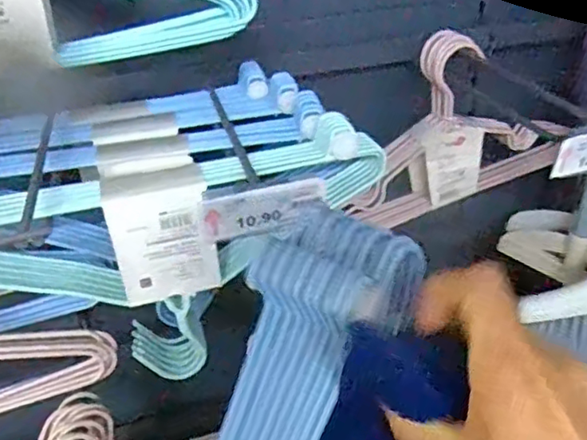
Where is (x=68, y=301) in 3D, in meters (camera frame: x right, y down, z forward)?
(-0.231, 0.084, 0.617)

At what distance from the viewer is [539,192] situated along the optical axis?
91.4cm

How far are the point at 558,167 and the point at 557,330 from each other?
26.6 centimetres

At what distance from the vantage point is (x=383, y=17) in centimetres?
77.8

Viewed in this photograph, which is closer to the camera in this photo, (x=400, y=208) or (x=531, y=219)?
(x=400, y=208)

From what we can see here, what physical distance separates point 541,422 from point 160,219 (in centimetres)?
34.7

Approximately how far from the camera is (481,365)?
0.228 metres

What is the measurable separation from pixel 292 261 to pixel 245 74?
0.445 m

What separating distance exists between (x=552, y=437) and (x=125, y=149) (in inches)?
17.86

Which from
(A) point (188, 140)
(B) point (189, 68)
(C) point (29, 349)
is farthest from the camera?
(B) point (189, 68)

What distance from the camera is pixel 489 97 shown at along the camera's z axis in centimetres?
83.0

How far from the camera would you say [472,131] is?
729 mm

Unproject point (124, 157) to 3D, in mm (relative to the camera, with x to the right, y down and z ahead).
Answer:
(-157, -58, 559)

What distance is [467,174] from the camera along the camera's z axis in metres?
0.767

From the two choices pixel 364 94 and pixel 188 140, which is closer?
pixel 188 140

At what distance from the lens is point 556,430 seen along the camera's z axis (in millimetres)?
217

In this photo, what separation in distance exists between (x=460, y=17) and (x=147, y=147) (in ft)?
1.511

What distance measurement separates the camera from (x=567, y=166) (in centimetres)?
48.0

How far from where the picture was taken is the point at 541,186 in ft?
3.000

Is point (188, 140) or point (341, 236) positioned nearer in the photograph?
point (341, 236)

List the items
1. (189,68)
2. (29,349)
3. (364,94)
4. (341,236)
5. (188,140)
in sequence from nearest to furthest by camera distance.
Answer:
1. (341,236)
2. (29,349)
3. (188,140)
4. (189,68)
5. (364,94)

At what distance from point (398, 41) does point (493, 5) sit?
13.1cm

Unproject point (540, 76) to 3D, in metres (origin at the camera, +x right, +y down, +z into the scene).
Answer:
(0.335, -0.195, 0.818)
